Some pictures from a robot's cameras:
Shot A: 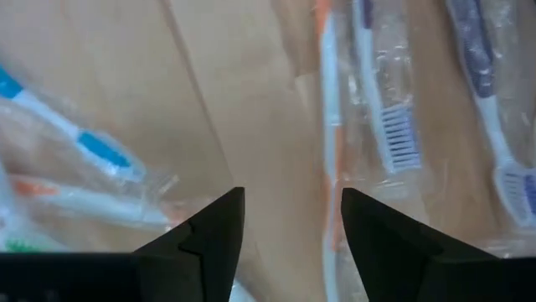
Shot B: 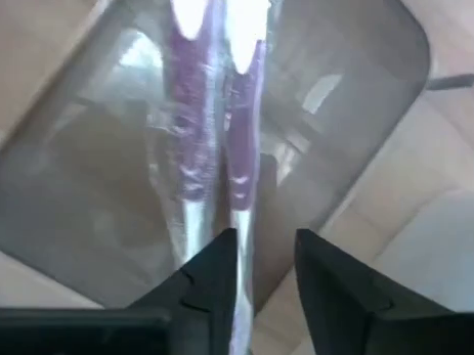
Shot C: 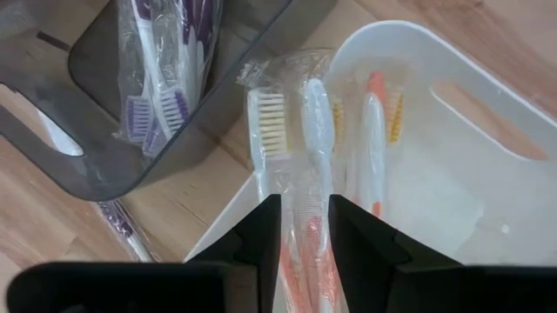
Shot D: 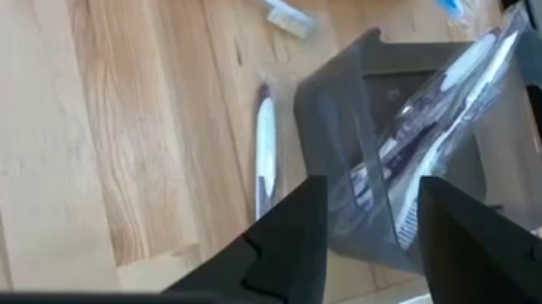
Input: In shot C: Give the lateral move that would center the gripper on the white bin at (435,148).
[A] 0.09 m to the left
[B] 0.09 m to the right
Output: B
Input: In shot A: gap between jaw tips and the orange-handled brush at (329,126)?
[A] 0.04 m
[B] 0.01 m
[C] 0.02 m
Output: A
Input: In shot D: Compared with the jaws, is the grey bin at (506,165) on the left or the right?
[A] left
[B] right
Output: B
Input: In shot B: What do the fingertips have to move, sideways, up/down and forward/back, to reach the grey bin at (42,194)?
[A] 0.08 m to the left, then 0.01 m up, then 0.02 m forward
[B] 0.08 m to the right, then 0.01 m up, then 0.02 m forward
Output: A
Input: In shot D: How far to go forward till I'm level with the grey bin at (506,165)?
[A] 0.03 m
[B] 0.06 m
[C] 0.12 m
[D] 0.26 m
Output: D
